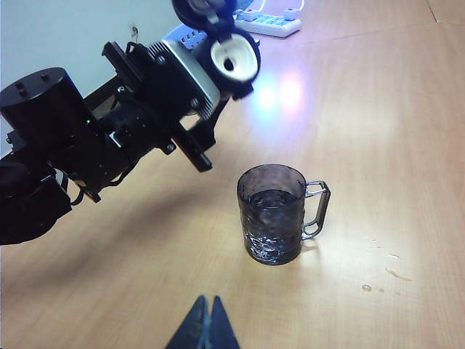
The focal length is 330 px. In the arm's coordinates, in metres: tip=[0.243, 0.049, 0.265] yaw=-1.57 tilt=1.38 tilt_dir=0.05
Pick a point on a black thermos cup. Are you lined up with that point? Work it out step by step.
Black thermos cup: pixel (231, 59)
Where the gripper would land if lowered vertically: below the picture
Error right in the picture ≈ 0.002 m
Error up in the picture ≈ 0.263 m
Picture right, in the arm's axes = (cos(yaw), sin(yaw)) = (cos(-1.57), sin(-1.57)) = (0.001, -1.000)
Picture up, in the arm's axes = (-sin(yaw), cos(yaw)) = (1.000, 0.001)
Move = error right · picture right + error up · picture up = 0.002 · (0.001, -1.000) + 0.263 · (1.000, 0.001) = (0.263, -0.002) m
Target = tip + move = (0.243, 0.049) + (0.263, -0.002) = (0.506, 0.047) m
Distance to move = √(0.263² + (-0.002)²) = 0.263 m
Lined up (within 0.02 m)? 0.263 ≥ 0.02, so no
